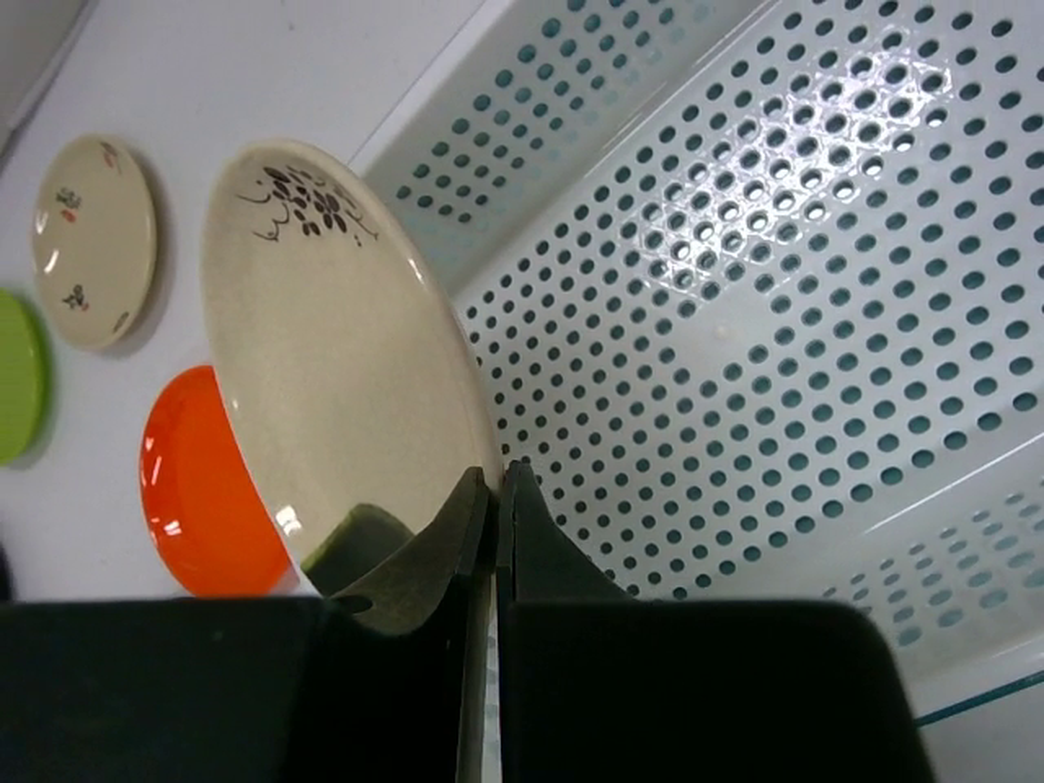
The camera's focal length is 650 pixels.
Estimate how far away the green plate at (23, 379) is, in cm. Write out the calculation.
Real size ≈ 11.9 cm
Opposite edges: (22, 305), (22, 452)
Apparent size = 452 − 305 = 147 px
Distance from the camera = focal length × real size ÷ apparent size = 650 × 11.9 ÷ 147 = 52.6 cm
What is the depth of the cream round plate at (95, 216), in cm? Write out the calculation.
Real size ≈ 15.2 cm
Opposite edges: (94, 136), (94, 348)
Apparent size = 348 − 136 = 212 px
Distance from the camera = focal length × real size ÷ apparent size = 650 × 15.2 ÷ 212 = 46.6 cm
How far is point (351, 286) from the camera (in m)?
0.175
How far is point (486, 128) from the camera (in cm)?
24.8
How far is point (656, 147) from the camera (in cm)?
27.0
